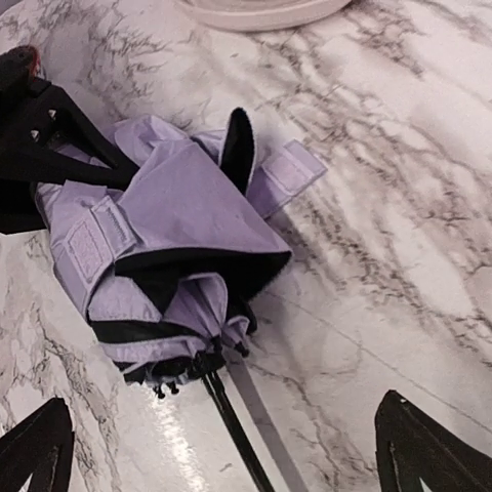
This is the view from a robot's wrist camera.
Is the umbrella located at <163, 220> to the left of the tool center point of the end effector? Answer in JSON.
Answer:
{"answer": true}
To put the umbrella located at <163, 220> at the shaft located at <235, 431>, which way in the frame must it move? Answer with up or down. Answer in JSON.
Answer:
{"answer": "down"}
